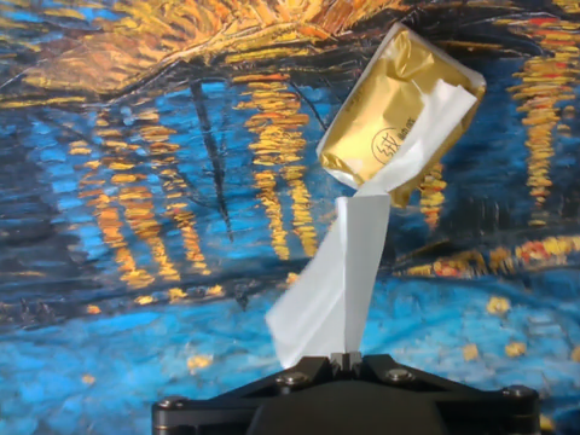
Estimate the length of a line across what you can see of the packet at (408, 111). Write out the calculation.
Physical size ≈ 12.8 cm
Opposite edges: (361, 185), (445, 53)
Size in pixels = √((445 - 361)² + (185 - 53)²) = 156 px
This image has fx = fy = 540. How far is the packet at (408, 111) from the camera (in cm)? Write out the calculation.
Depth = focal length · physical size / size in pixels = 540 · 12.8 / 156 = 44.3 cm
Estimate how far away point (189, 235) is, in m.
0.542
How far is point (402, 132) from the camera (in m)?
0.439
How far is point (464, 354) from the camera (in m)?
0.654
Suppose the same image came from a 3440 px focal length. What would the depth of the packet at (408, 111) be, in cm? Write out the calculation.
Depth = focal length · physical size / size in pixels = 3440 · 12.8 / 156 = 282.3 cm
